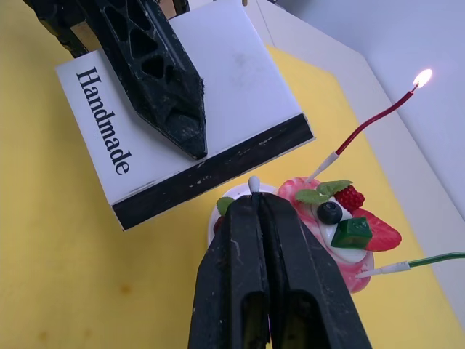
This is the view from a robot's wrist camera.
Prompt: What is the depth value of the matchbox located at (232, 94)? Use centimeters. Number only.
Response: 11.3

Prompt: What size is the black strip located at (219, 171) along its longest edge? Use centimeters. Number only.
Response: 8.2

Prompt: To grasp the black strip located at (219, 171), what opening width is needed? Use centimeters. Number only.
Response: 1.1

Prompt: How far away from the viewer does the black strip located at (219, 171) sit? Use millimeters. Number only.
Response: 110

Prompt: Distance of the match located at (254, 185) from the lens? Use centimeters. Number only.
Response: 11.0

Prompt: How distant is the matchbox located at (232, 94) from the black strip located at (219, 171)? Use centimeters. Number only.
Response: 3.1

